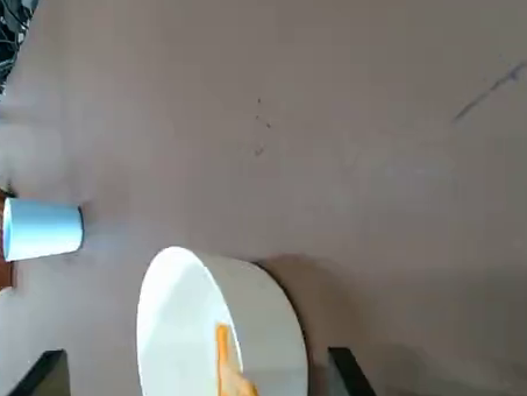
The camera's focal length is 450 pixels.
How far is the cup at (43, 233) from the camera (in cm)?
54.3
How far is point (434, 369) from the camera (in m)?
0.16
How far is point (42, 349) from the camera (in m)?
0.79
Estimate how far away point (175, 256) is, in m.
0.24
